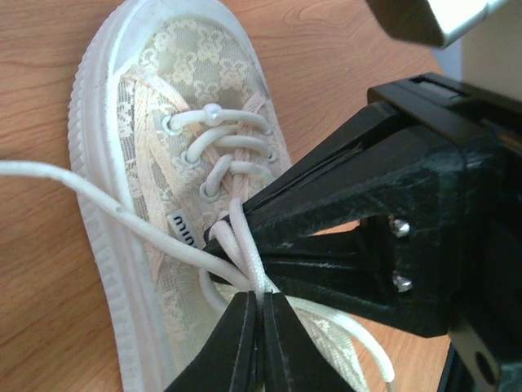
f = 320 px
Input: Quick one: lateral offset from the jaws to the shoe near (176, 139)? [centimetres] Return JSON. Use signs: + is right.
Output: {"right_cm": -3.4}
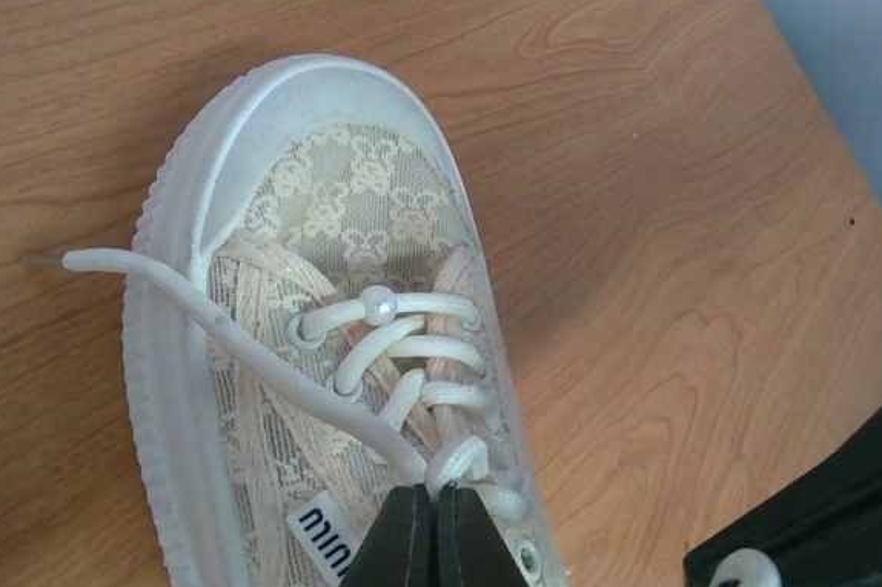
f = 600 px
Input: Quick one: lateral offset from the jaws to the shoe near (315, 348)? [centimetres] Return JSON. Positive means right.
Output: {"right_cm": -2.8}
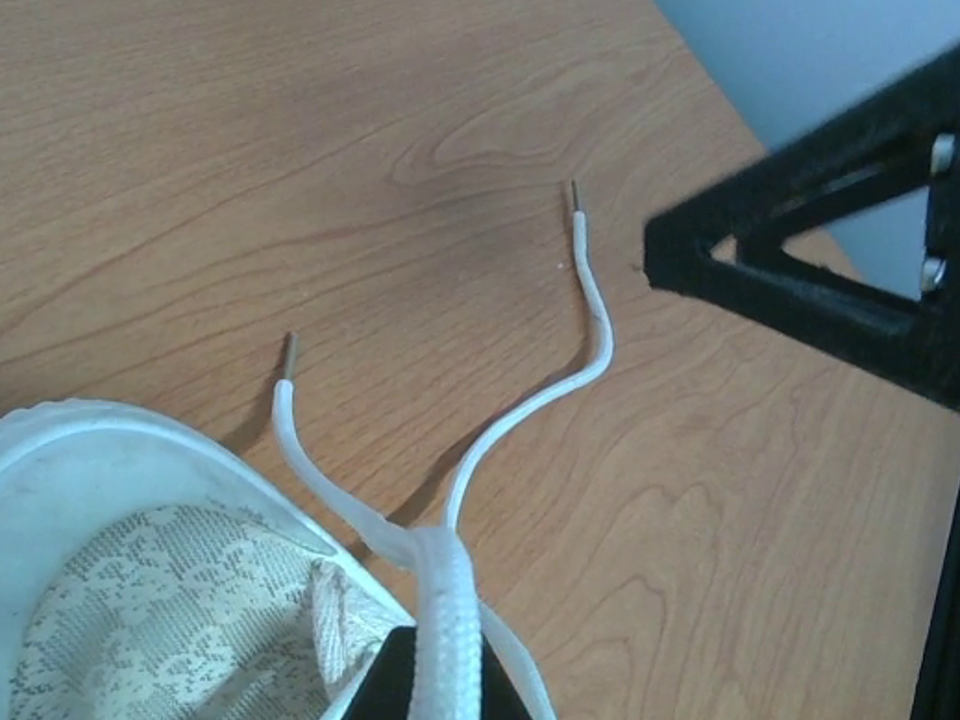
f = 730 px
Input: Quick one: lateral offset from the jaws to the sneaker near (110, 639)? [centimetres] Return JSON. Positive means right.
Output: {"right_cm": -5.8}
